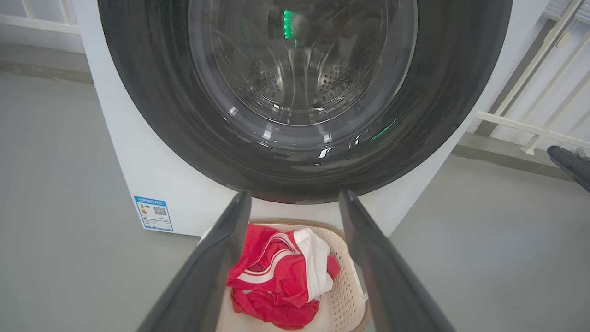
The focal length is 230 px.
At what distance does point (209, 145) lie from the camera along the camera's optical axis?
34.7cm

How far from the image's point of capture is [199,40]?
0.300 metres

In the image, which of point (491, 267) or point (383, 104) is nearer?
point (383, 104)

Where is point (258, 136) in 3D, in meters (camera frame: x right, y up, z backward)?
(-0.059, 0.037, -0.381)

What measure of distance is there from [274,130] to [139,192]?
0.318 meters

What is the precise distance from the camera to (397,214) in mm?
479

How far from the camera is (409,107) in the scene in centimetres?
30.9

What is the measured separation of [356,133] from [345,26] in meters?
0.158

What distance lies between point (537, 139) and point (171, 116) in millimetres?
1653

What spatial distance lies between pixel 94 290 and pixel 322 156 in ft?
1.747

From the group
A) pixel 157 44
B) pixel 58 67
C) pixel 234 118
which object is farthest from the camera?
pixel 58 67

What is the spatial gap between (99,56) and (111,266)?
44.0cm

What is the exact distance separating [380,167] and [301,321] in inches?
12.53

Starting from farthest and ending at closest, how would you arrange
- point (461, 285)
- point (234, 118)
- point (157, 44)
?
point (461, 285) → point (234, 118) → point (157, 44)

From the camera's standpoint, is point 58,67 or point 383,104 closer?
point 383,104

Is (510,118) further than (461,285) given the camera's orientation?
Yes

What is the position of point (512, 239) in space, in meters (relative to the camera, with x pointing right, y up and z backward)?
(0.755, -0.280, -0.736)

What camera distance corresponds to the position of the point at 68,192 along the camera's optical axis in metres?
0.598

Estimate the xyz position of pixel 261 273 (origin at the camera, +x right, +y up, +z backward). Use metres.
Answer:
(-0.061, -0.215, -0.414)

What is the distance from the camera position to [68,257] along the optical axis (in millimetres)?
469

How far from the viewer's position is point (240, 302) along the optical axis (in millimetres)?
402

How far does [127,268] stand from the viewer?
479mm

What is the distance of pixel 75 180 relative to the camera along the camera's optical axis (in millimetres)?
636
